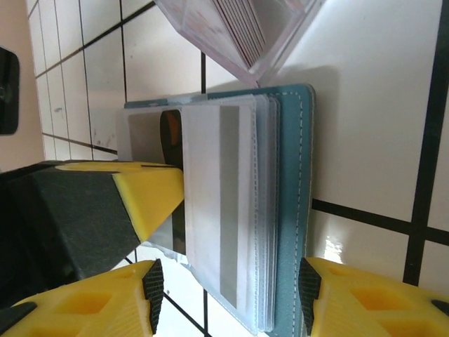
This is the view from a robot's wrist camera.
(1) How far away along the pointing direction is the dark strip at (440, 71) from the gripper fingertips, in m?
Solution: Approximately 0.006 metres.
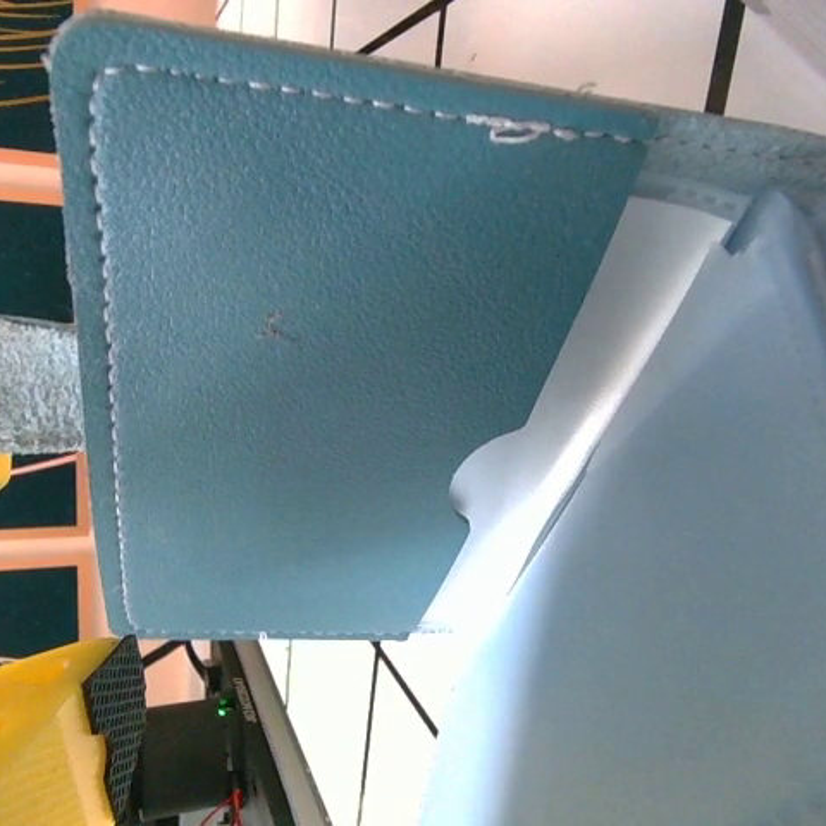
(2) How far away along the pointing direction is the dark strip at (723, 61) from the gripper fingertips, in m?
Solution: Approximately 0.049 metres.
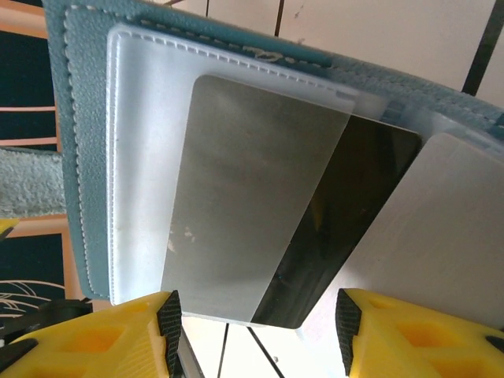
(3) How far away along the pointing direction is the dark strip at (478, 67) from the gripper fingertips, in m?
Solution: Approximately 0.019 metres.
